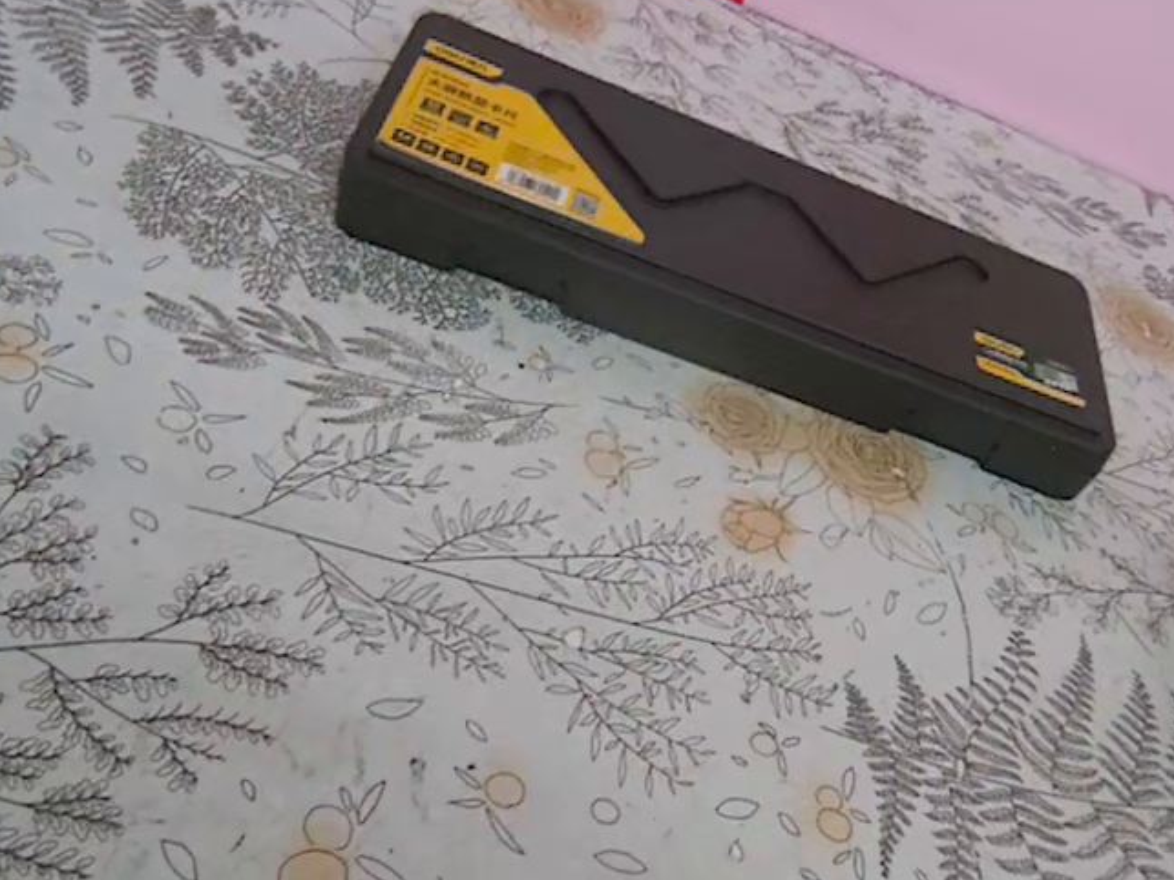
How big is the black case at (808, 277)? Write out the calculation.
Actual size ~ 24.2 cm
Edges: (365, 113), (1101, 386)
Size in the image = sqrt((1101 - 365)**2 + (386 - 113)**2) = 785 px
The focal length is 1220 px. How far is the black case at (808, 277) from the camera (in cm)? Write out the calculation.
Depth = focal length * actual size / size in the image = 1220 * 24.2 / 785 = 37.6 cm
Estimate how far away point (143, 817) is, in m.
0.234
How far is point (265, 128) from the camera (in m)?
0.372
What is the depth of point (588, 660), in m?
0.294
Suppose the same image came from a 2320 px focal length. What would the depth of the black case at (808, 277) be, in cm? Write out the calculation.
Depth = focal length * actual size / size in the image = 2320 * 24.2 / 785 = 71.5 cm
